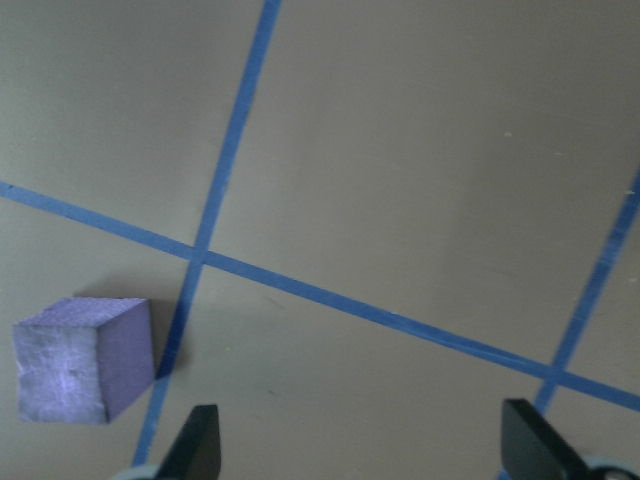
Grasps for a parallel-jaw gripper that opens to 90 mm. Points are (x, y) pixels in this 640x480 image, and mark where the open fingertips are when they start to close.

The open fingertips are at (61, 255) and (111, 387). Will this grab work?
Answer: No

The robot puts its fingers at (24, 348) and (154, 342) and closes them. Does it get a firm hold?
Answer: Yes

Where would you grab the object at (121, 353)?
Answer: [[42, 303], [138, 407]]

